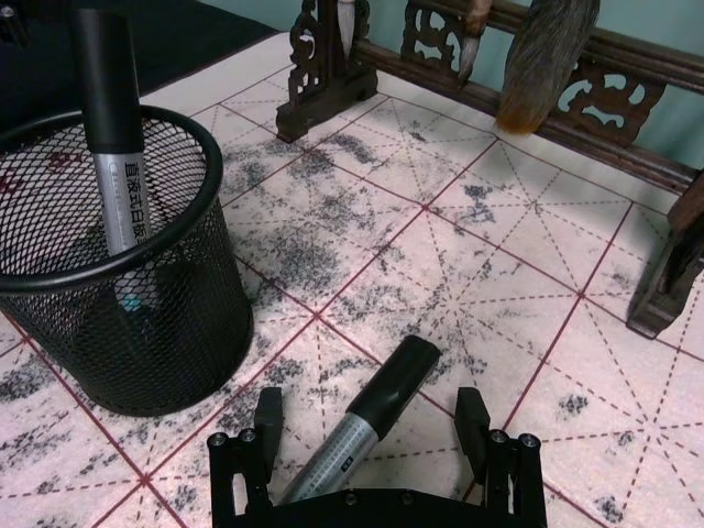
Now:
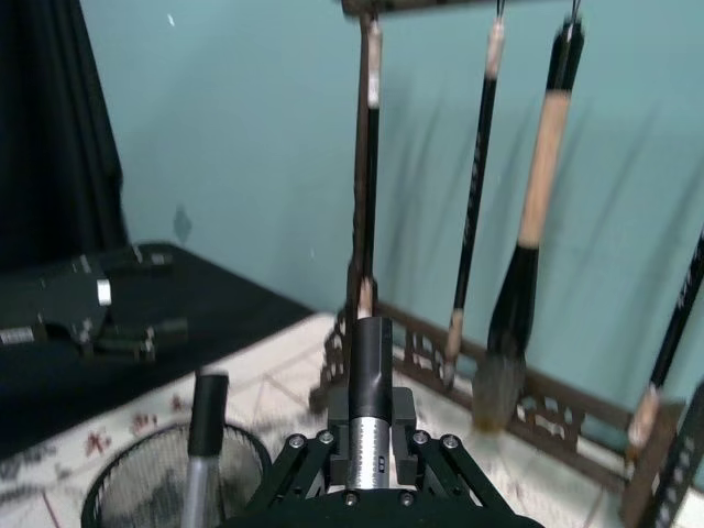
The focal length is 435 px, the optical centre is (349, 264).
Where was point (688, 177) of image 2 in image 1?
out of view
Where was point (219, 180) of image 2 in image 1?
out of view
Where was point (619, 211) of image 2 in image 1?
out of view
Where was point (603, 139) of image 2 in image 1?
out of view
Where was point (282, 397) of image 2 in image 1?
[241, 127]
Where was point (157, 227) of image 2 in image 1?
out of view
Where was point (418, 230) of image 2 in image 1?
out of view
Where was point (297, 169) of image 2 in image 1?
out of view
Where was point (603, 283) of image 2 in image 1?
out of view
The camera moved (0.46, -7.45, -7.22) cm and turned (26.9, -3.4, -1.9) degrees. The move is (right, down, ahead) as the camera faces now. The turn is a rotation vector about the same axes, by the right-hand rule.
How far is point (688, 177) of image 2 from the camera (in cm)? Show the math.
In image 1: out of view, so can't triangulate
Estimated depth ≈ 29.0 cm
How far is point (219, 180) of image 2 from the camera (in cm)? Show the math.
In image 1: out of view, so can't triangulate
Estimated depth ≈ 66.0 cm
